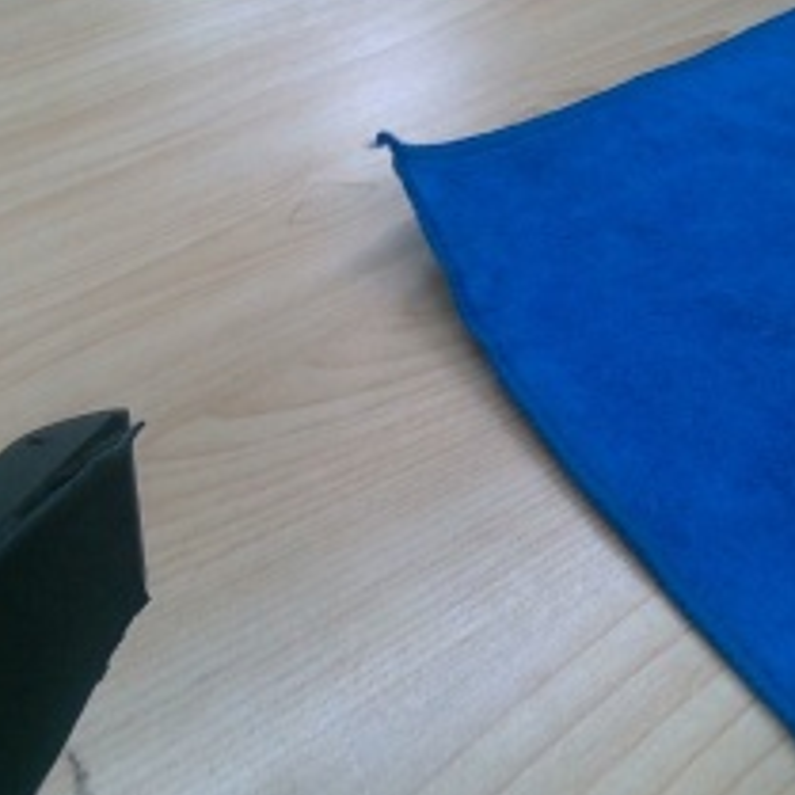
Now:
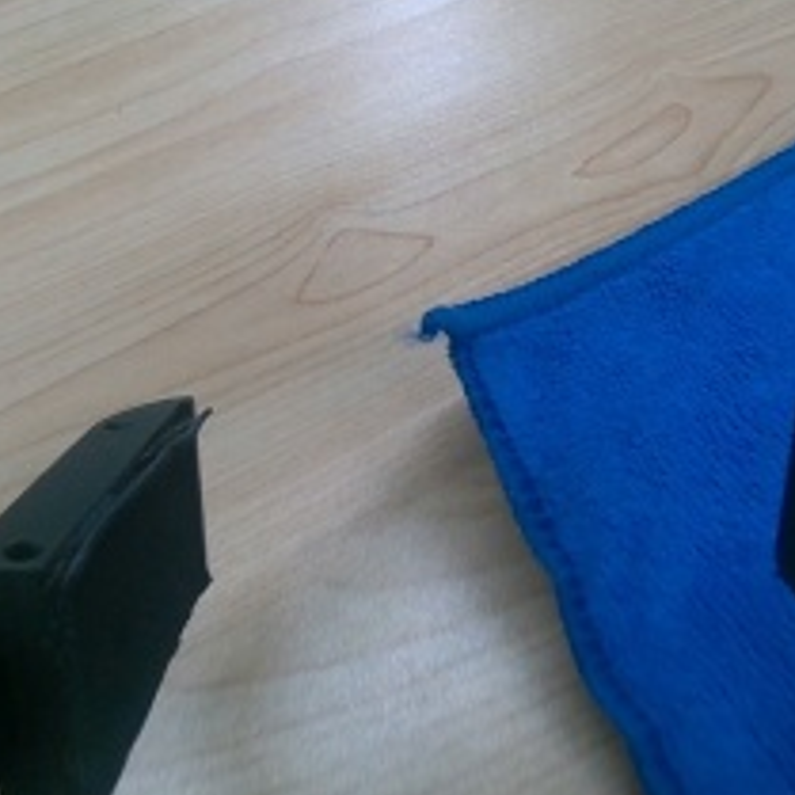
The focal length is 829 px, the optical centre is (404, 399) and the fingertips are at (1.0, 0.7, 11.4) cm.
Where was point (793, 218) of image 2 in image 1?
[608, 129]
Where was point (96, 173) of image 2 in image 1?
[157, 152]
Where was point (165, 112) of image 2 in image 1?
[201, 116]
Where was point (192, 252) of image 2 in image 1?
[222, 196]
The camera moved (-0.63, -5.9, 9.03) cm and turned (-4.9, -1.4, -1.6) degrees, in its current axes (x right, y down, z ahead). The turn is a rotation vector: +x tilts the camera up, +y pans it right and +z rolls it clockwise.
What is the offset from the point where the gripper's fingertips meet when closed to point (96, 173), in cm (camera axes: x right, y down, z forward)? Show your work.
Same point in image 1: (157, 152)
Lens distortion: small
Corrected for the turn = (157, 152) rotated by (4.9, 1.4, 1.6) degrees = (180, 68)
Shift in y = 68 - 173 = -105 px
Pixels from centre = 68 - 399 = -331 px
Depth = (focal length · move down - pixels from centre · move ahead) / shift = (829 · (-5.9) - (-331) · 9.03) / (-105) = (-4891.1 - (-2988.93)) / (-105) = -1902.17 / (-105) = 18.1 cm
Right of the camera = (x - centre x) · depth / focal length = (96 - 404) · 18.1 / 829 = -6.7 cm
Down from the camera = (y - centre y) · depth / focal length = (173 - 399) · 18.1 / 829 = -4.9 cm
From the fingertips = (right, down, depth) - fingertips = (-6.7, -4.9, 18.1) - (1.0, 0.7, 11.4) = (-7.7, -5.6, 6.7) cm
Is that point where the fingertips would close? no
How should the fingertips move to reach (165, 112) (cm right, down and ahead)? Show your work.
Same point in image 1: (201, 116)
Lens distortion: small
Corrected for the turn = (201, 116) rotated by (4.9, 1.4, 1.6) degrees = (225, 31)
Shift in y = 31 - 112 = -81 px
Pixels from centre = 31 - 399 = -368 px
Depth = (focal length · move down - pixels from centre · move ahead) / shift = (829 · (-5.9) - (-368) · 9.03) / (-81) = (-4891.1 - (-3323.04)) / (-81) = -1568.06 / (-81) = 19.4 cm
Right of the camera = (x - centre x) · depth / focal length = (165 - 404) · 19.4 / 829 = -5.6 cm
Down from the camera = (y - centre y) · depth / focal length = (112 - 399) · 19.4 / 829 = -6.7 cm
From the fingertips = (right, down, depth) - fingertips = (-5.6, -6.7, 19.4) - (1.0, 0.7, 11.4) = (-6.6, -7.4, 8.0) cm
Is that point where the fingertips would close? no
